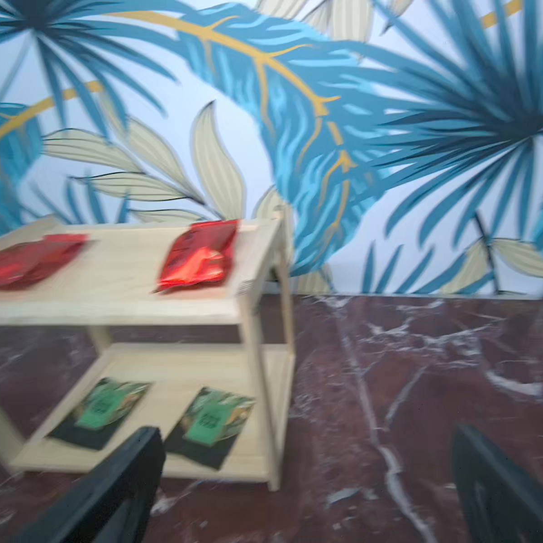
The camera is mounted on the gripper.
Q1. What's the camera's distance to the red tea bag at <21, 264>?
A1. About 0.279 m.

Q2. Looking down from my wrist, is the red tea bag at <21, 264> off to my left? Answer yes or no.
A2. Yes.

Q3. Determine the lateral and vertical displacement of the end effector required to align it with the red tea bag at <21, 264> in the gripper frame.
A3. 0.262 m to the left, 0.035 m down.

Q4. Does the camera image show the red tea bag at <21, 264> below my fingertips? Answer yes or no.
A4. No.

